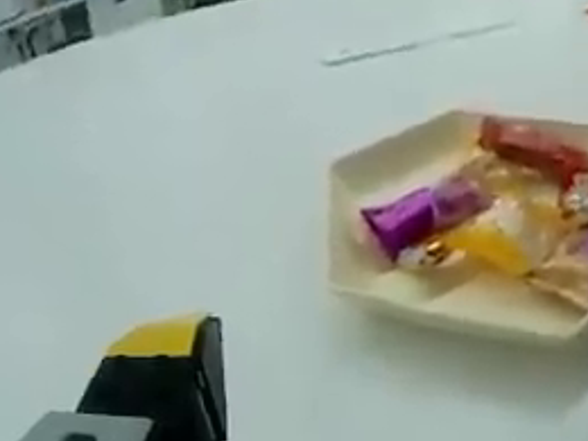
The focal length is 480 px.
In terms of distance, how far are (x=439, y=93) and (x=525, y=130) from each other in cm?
17.5

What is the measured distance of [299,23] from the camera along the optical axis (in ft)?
2.573

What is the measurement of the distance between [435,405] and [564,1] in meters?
0.795

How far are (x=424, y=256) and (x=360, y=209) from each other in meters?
0.076

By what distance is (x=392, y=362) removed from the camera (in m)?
0.229

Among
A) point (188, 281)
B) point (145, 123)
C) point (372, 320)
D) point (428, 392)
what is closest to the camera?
point (428, 392)

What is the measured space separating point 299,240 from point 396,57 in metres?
0.347

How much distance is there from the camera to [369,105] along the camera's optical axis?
0.465m

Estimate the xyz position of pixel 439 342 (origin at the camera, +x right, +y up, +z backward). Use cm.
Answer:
(6.9, -6.3, -23.1)

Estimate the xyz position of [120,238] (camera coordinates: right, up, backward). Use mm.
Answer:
(-141, -20, -366)

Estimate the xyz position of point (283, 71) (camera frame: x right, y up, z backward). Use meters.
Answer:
(-0.019, 0.186, -0.596)

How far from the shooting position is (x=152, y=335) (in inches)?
4.33

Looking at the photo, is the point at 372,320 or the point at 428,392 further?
the point at 372,320

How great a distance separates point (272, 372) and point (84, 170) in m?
0.336

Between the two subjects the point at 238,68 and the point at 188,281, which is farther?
the point at 238,68

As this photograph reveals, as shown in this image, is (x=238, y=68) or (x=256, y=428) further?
(x=238, y=68)

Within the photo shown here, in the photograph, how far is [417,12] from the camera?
2.387ft

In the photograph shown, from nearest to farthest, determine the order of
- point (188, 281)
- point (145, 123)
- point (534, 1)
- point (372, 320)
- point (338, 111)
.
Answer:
point (372, 320) < point (188, 281) < point (338, 111) < point (145, 123) < point (534, 1)

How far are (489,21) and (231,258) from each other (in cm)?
56.1

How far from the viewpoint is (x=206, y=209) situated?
0.374m

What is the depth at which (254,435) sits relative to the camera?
0.215 metres

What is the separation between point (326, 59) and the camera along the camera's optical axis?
1.965 ft

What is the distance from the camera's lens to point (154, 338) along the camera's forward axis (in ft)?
0.357
